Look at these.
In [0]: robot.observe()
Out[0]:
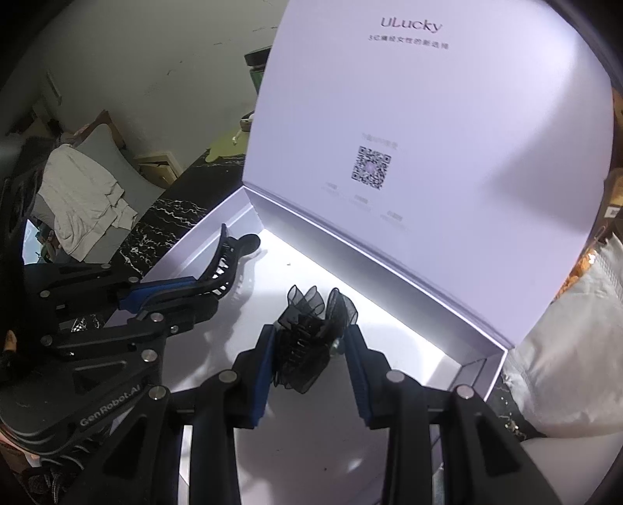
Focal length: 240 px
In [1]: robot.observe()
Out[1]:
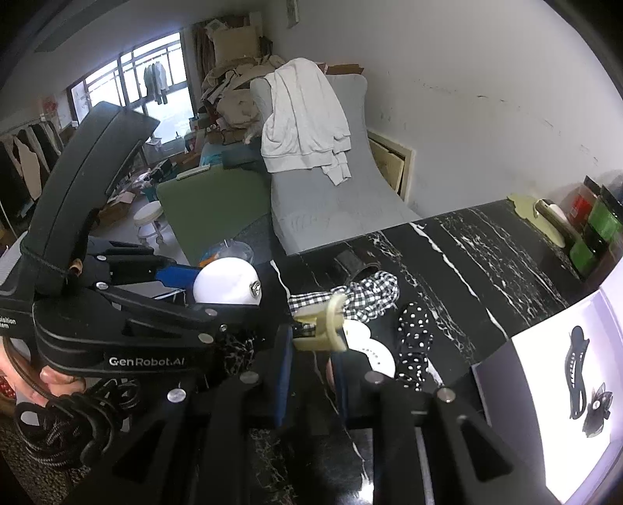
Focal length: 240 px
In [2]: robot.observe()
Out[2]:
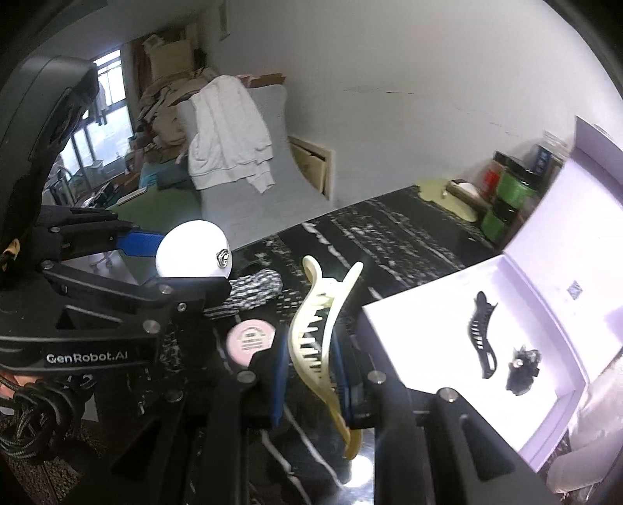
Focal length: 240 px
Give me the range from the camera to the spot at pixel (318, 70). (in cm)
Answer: The spot at pixel (318, 70) sits about 67.1 cm away.
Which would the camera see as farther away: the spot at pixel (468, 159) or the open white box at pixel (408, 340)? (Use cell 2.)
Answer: The spot at pixel (468, 159), it's more distant.
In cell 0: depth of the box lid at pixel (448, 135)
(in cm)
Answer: Somewhere near 8.0 cm.
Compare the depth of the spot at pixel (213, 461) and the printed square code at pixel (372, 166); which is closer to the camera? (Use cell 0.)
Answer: the spot at pixel (213, 461)
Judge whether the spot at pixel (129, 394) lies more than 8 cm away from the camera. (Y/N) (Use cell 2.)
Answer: Y
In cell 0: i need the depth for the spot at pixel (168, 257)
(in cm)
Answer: Roughly 16.9 cm.
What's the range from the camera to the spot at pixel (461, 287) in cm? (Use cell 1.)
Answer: Close to 22.1 cm.
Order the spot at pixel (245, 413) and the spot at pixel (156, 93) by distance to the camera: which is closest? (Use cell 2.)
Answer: The spot at pixel (245, 413) is nearer the lens.
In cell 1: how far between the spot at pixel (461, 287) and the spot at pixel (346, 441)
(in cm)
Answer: It's about 19.2 cm.
